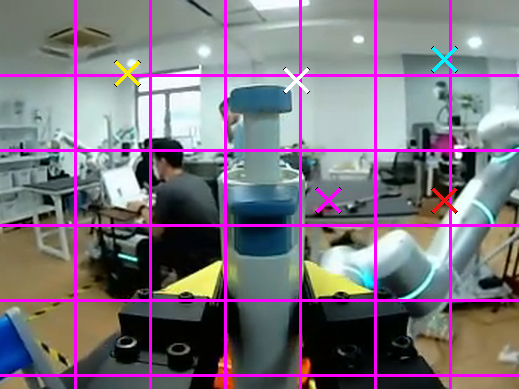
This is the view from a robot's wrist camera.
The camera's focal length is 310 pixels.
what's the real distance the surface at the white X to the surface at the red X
3.12 m
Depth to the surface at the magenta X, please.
2.09 m
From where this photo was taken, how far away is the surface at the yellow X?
5.38 m
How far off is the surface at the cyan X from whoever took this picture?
4.37 m
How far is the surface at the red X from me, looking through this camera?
4.16 m
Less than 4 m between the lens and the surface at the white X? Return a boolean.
false
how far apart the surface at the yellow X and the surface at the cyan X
5.92 m
